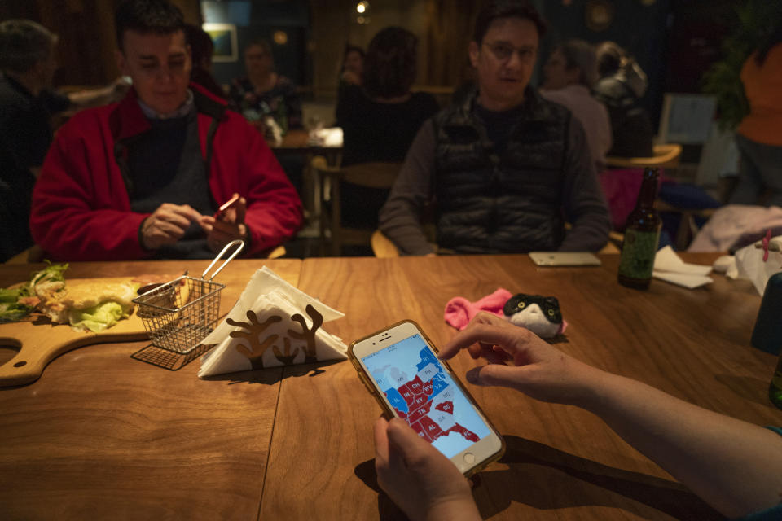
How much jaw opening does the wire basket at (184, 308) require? approx. 3.3 inches
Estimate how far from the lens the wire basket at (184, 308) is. approx. 25.6 inches
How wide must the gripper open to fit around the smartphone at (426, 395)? approx. 2.5 inches
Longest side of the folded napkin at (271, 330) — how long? approx. 6.3 inches
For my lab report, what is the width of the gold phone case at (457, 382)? approx. 2.9 inches
